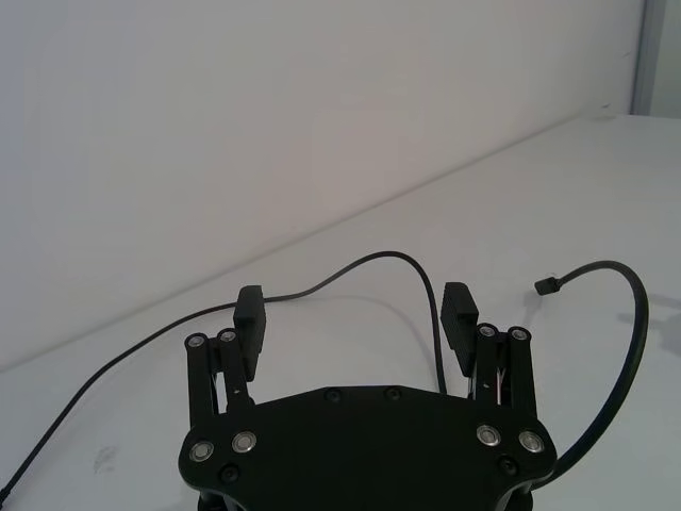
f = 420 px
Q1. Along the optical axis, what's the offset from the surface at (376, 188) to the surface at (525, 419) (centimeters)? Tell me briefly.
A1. -49.3 cm.

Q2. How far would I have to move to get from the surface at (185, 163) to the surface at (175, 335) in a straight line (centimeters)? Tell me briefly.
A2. Somewhere around 18.5 cm.

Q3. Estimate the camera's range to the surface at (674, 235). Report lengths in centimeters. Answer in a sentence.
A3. It's about 43.5 cm away.

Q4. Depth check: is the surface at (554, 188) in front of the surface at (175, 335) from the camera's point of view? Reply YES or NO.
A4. NO

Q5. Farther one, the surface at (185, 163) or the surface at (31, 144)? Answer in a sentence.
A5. That would be the surface at (185, 163).

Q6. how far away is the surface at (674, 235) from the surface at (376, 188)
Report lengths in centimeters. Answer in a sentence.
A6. They're about 35.1 cm apart.

